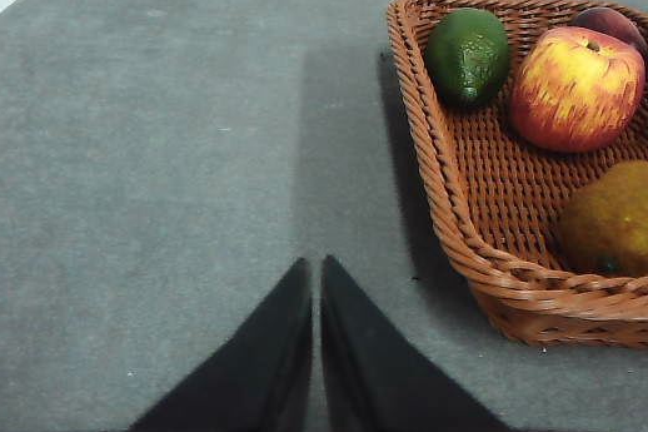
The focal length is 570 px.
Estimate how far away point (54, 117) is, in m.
0.37
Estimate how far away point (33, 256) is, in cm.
26.9
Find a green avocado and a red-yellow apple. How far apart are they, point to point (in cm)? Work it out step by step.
Green avocado: pixel (469, 55), depth ≈ 35.7 cm
Red-yellow apple: pixel (577, 87), depth ≈ 31.1 cm
Gap across the image ≈ 5.2 cm
Depth gap = 35.7 - 31.1 = 4.6 cm
Distance = sqrt(gap across the image^2 + depth gap^2) = sqrt(5.2^2 + 4.6^2) = 6.9 cm
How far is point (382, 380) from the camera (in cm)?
7.6
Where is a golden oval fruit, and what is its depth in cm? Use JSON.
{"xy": [636, 218], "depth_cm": 24.0}
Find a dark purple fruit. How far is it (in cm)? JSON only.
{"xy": [611, 24], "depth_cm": 36.7}
